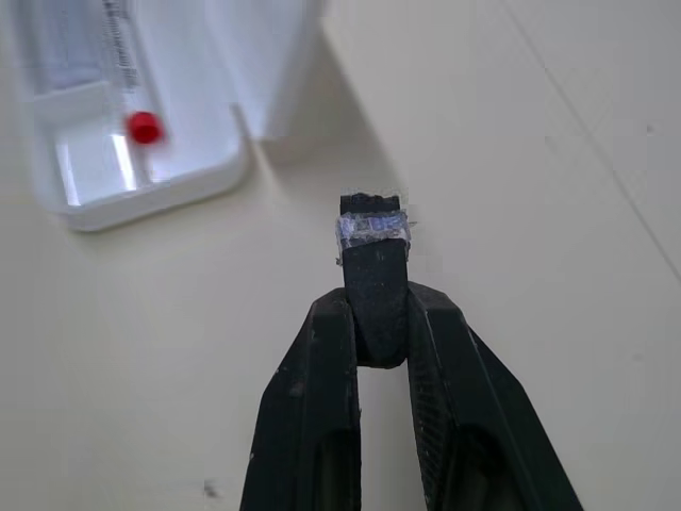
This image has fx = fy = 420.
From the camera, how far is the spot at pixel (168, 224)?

177 mm.

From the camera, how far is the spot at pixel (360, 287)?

90 mm.

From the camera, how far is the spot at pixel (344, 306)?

84 mm.

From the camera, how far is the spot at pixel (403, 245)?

94 mm.

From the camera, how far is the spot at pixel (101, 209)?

171 mm.

